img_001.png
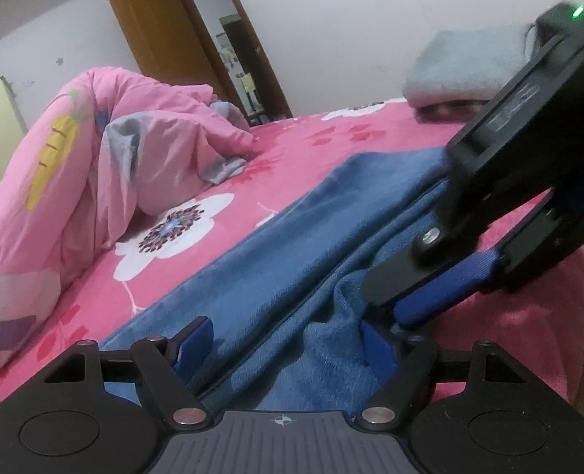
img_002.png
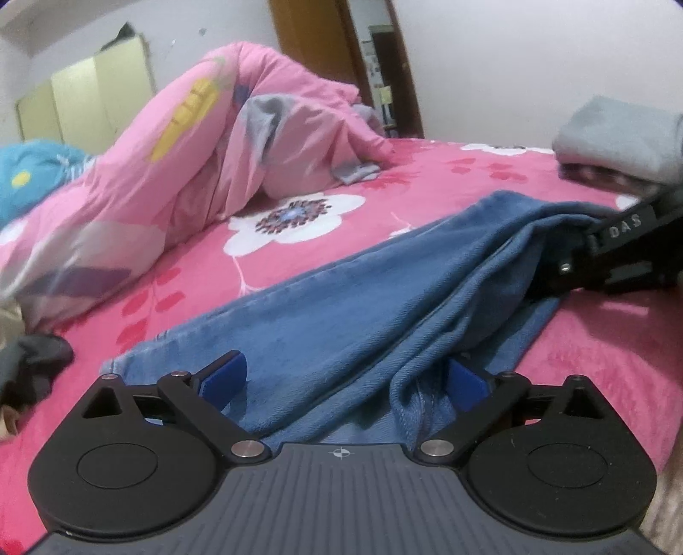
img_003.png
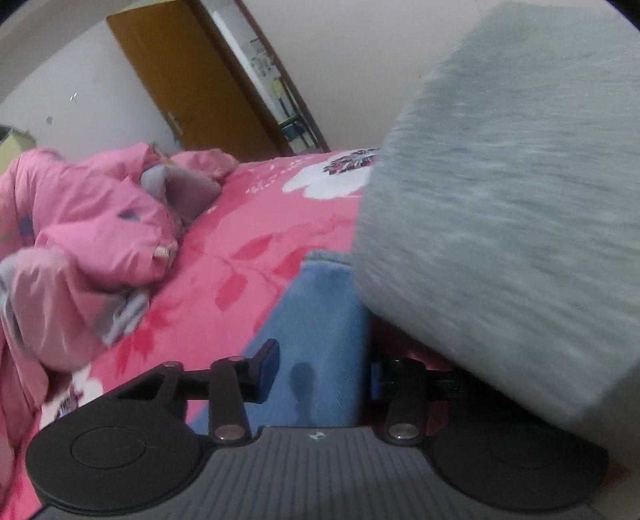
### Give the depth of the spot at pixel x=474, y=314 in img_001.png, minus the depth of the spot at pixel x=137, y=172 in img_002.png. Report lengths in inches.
-9.4

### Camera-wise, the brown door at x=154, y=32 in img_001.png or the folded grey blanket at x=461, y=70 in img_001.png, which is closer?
folded grey blanket

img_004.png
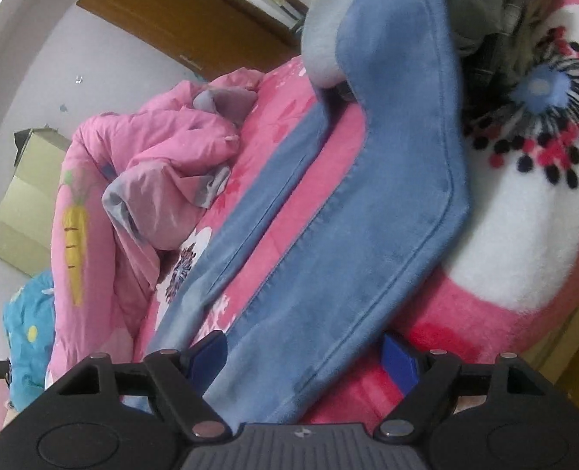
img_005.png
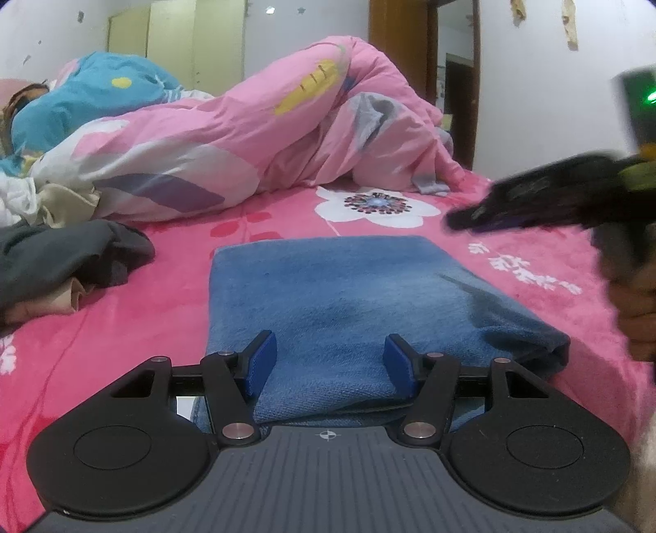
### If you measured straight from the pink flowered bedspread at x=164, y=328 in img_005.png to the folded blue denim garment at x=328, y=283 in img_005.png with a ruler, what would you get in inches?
5.9

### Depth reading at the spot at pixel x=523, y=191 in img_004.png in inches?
5.0

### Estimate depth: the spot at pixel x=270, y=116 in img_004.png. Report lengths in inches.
25.3

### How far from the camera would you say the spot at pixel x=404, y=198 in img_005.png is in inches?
24.0

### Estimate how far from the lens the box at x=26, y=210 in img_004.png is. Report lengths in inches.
69.5

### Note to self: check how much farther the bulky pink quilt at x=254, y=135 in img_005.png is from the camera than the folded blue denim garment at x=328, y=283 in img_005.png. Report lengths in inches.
9.7

